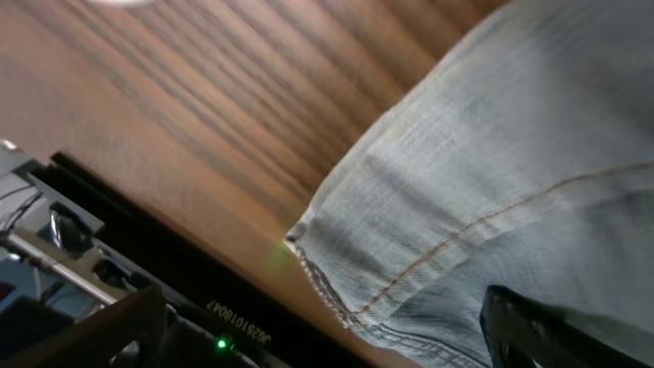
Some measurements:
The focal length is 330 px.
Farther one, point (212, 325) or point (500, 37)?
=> point (212, 325)
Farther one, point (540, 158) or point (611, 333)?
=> point (611, 333)
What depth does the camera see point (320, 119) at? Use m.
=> 0.077
